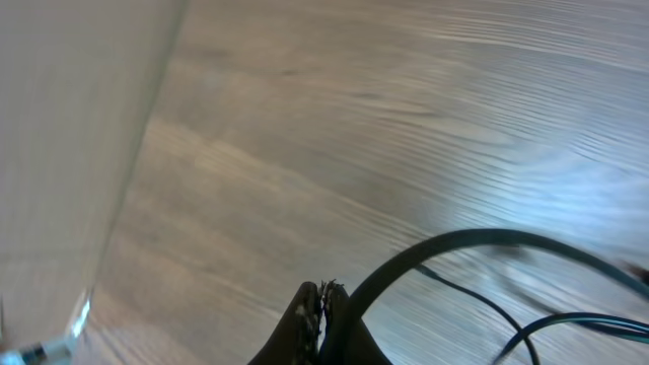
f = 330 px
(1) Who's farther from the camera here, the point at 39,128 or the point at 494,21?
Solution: point at 39,128
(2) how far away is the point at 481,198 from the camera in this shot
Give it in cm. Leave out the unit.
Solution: 34.1
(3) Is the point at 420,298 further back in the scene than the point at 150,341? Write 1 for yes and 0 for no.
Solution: 0
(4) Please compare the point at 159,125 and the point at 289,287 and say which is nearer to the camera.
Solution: point at 289,287
